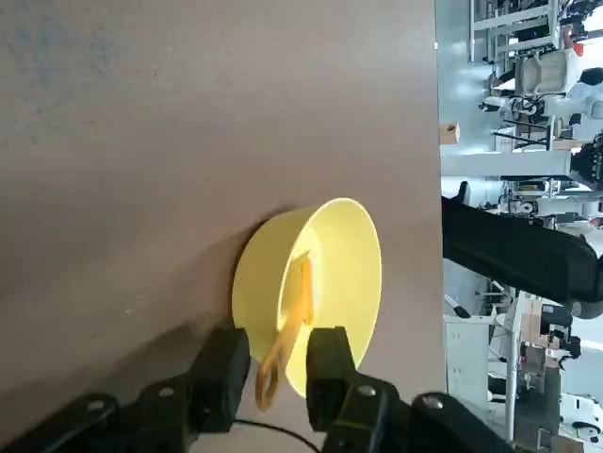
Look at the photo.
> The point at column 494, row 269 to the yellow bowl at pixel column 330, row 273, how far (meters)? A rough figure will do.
0.76 m
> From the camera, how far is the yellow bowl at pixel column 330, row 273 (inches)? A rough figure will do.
11 in
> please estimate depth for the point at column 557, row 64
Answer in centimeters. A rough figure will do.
378 cm
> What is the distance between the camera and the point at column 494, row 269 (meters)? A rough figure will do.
0.88 m
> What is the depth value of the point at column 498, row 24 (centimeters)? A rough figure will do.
372 cm
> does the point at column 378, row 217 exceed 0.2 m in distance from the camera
yes
